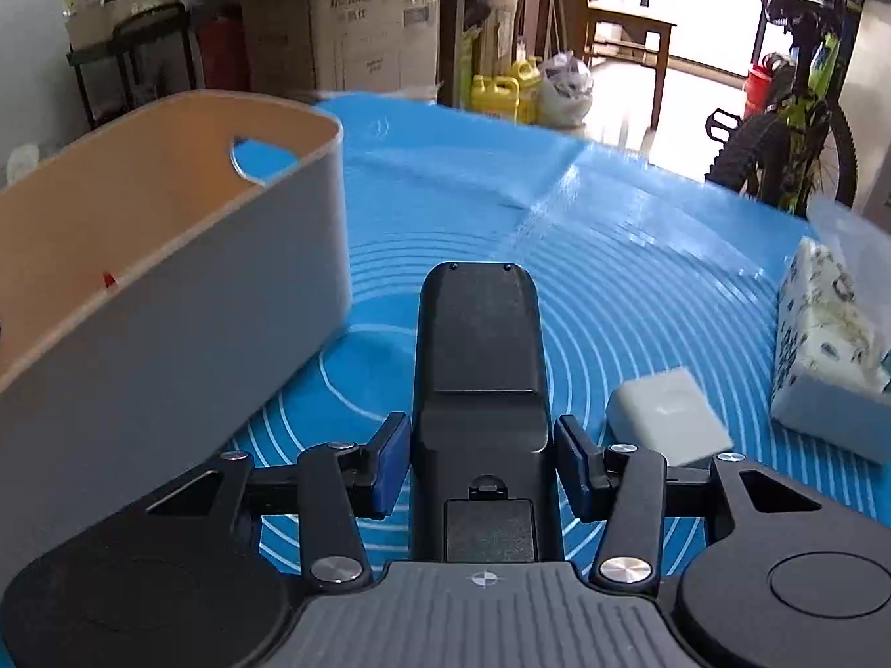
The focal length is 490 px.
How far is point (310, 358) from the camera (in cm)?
26.6
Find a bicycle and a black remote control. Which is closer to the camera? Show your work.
Bicycle: pixel (796, 115), depth ≈ 68.8 cm
Black remote control: pixel (479, 352), depth ≈ 14.6 cm
Depths: 14.6 < 68.8
Closer to the camera: black remote control
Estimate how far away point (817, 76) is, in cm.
71.4
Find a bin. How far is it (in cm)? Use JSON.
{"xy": [157, 274], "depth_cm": 13.9}
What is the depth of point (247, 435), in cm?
22.6
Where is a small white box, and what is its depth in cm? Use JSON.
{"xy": [668, 414], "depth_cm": 21.2}
